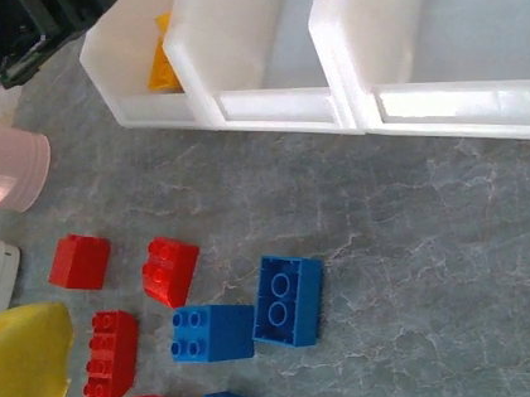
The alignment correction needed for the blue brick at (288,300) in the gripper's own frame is 0.7 inches to the left and 5.3 inches down.
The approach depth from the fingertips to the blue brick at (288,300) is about 5.8 inches.
